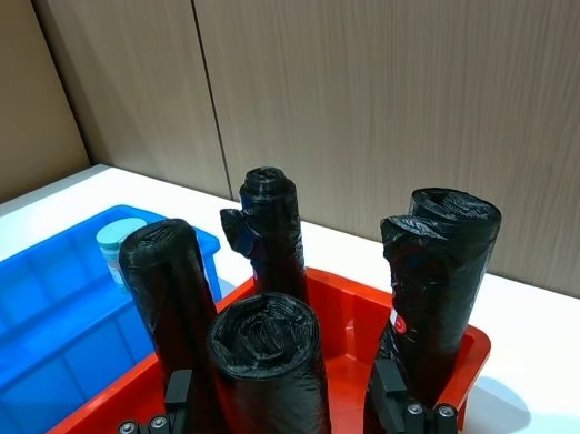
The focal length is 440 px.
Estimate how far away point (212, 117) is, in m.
0.604
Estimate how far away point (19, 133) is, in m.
0.786
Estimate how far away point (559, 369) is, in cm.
32.6
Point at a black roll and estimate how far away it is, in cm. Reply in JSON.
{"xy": [270, 379], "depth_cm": 14.3}
